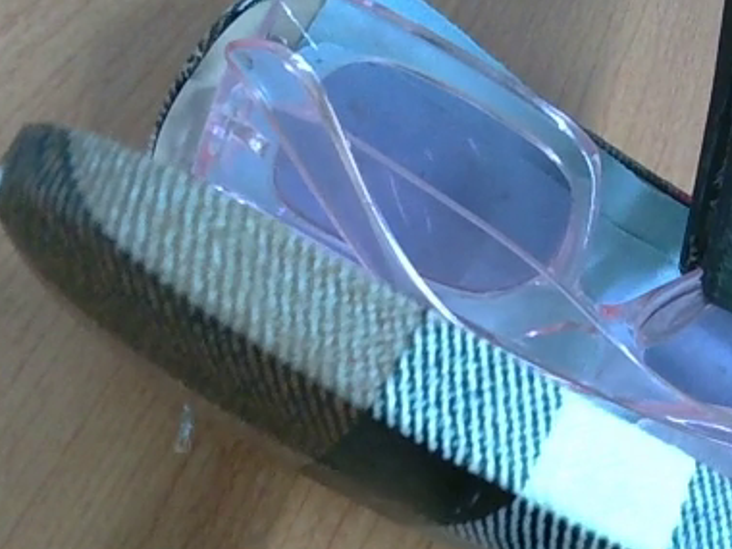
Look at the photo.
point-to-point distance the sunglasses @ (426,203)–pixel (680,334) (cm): 5.5
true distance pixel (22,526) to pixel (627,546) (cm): 9.3
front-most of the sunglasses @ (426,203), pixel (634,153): sunglasses @ (426,203)
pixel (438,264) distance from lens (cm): 13.4
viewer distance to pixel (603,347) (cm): 13.7
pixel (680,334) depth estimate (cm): 13.9
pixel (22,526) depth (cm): 11.8
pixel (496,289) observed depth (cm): 13.6
